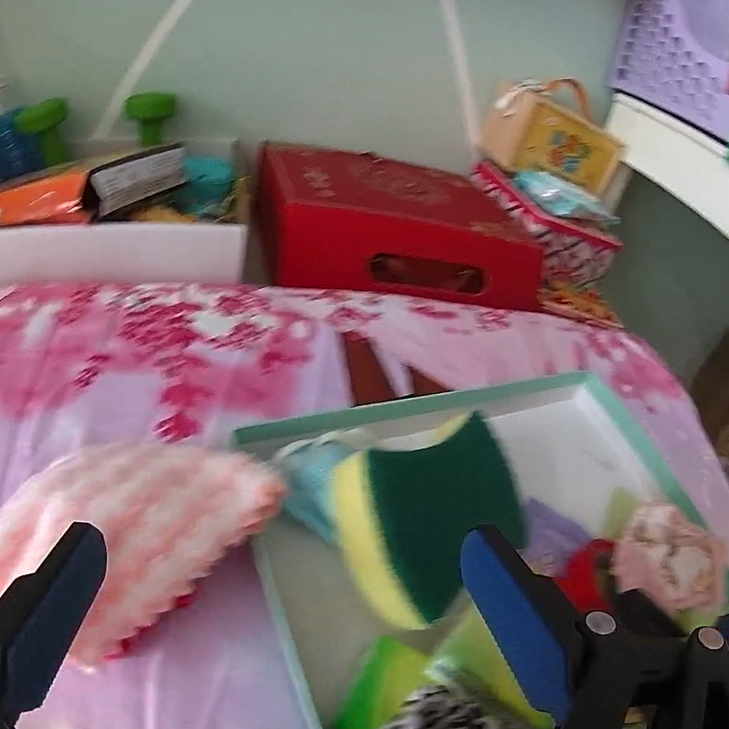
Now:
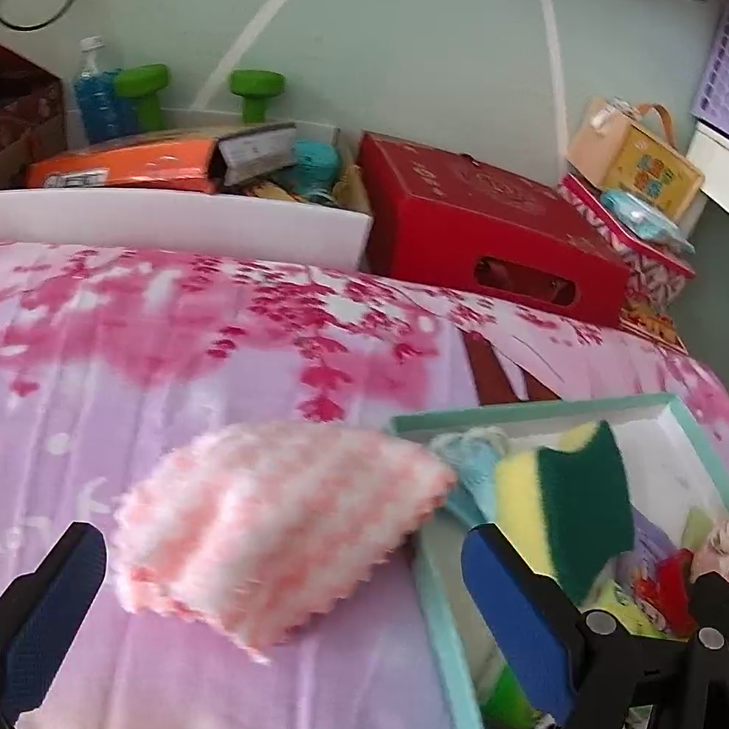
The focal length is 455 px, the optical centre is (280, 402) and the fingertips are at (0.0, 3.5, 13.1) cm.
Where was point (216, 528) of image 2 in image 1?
[33, 546]
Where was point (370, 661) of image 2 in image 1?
[213, 673]
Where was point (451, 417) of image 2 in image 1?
[307, 423]
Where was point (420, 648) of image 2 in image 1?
[271, 658]
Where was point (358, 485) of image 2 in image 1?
[171, 501]
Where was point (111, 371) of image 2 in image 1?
out of view
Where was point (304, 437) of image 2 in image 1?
[127, 457]
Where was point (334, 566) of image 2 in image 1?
[149, 581]
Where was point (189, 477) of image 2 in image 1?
[20, 501]
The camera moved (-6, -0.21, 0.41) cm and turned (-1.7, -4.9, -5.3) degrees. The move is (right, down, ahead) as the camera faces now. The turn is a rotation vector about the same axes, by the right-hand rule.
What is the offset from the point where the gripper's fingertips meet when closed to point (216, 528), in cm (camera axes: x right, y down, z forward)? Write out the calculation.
In image 1: (33, 546)
Lens distortion: too large to triangulate
Depth by eye ≈ 14.0 cm
Right of the camera = (x - centre x) * depth / focal length = (216 - 280) * 14.0 / 455 = -2.0 cm
Down from the camera = (y - centre y) * depth / focal length = (528 - 402) * 14.0 / 455 = 3.9 cm
From the fingertips = (right, down, depth) - fingertips = (-2.0, 3.9, 14.0) - (0.0, 3.5, 13.1) = (-2.0, 0.4, 0.9) cm
Between the fingers? maybe
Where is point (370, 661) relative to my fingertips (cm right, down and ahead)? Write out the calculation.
In image 1: (213, 673)
Lens distortion: too large to triangulate
Depth by eye ≈ 16.6 cm
Right of the camera ≈ 3.8 cm
Down from the camera ≈ 10.9 cm
From the fingertips = (right, down, depth) - fingertips = (3.8, 10.9, 16.6) - (0.0, 3.5, 13.1) = (3.8, 7.4, 3.5) cm
Between the fingers? no
